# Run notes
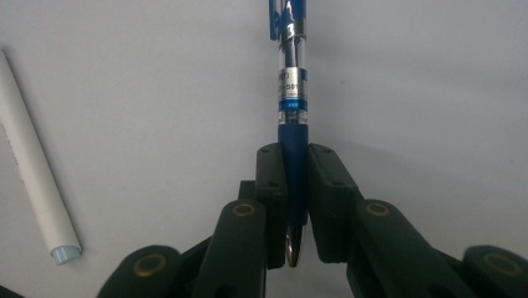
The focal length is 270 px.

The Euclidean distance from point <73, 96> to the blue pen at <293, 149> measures 15.0 cm.
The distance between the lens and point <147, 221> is 14.2 cm.
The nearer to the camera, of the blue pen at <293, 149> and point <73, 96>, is the blue pen at <293, 149>.
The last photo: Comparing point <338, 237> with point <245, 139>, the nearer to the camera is point <338, 237>.
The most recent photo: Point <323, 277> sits 12.4 cm from the camera.
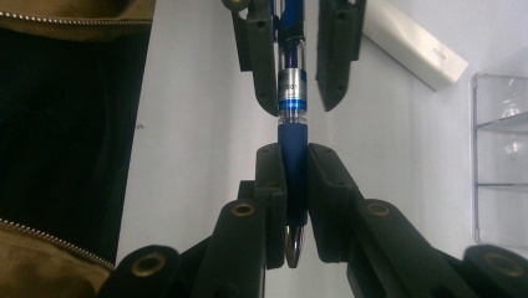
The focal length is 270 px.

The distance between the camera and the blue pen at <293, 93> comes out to 8.8 cm.
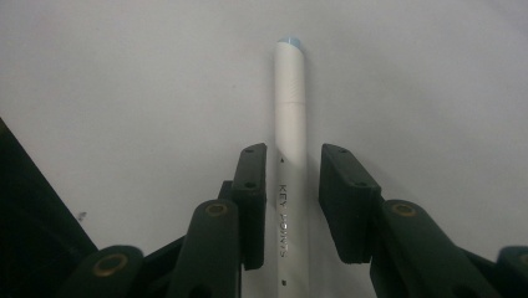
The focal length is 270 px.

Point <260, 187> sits 7.4 cm from the camera.
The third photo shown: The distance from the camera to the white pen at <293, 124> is 11.0 cm.
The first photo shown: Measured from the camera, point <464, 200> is 11.8 cm away.
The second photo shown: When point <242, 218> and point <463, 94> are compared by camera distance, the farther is point <463, 94>.
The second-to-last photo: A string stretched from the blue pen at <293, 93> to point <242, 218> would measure 4.5 cm.
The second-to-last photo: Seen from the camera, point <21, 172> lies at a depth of 17.3 cm.
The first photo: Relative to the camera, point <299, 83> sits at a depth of 8.6 cm.
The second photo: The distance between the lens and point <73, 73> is 20.2 cm.
